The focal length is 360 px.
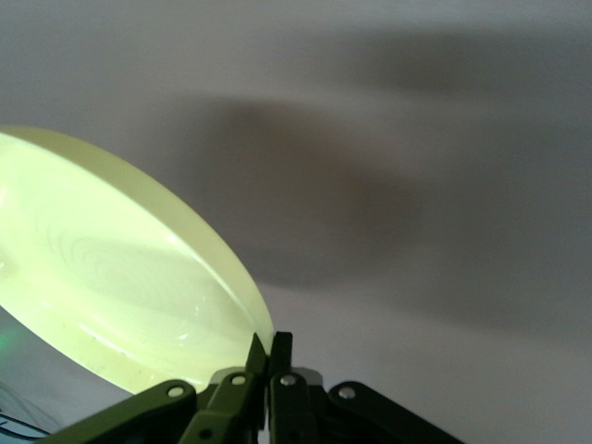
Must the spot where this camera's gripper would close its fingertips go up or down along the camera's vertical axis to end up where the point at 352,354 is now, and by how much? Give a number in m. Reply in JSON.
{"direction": "down", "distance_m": 0.083}

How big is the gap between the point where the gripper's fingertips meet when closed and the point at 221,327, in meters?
0.03

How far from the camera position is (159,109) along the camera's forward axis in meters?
0.31

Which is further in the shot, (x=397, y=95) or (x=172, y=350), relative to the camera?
(x=397, y=95)

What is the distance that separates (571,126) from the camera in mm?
226

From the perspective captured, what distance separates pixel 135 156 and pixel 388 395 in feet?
1.22

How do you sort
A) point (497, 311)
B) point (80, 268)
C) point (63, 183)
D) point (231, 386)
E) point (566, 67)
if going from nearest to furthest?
point (231, 386), point (63, 183), point (80, 268), point (566, 67), point (497, 311)

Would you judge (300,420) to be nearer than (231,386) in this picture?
Yes

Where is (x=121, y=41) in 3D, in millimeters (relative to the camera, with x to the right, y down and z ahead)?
(-146, -151, 293)

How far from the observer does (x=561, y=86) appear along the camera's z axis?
21.8 cm

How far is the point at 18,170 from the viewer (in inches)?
5.56

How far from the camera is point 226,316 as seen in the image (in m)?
0.17

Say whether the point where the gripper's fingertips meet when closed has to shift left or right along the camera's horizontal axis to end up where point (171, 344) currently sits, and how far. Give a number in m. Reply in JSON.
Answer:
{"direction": "left", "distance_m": 0.060}

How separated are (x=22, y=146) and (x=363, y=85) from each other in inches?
8.12

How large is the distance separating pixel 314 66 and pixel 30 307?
23.4 cm

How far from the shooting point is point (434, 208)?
0.28 m

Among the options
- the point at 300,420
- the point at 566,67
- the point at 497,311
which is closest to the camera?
the point at 300,420

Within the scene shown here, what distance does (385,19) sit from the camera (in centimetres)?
22.9

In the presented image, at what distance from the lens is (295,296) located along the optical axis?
0.37 m

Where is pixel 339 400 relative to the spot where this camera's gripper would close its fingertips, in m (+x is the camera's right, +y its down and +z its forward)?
(0.023, -0.007, -0.058)

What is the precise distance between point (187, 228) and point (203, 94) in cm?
20.6

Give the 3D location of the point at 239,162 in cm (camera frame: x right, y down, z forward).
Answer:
(-5.2, -5.4, 31.5)

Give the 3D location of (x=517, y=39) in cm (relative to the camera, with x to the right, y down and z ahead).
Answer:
(13.2, -11.1, 21.3)

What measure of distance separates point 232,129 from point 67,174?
0.581 ft

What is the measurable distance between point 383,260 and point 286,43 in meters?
0.19

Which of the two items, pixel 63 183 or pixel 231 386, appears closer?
pixel 231 386

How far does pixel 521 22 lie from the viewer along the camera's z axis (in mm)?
209
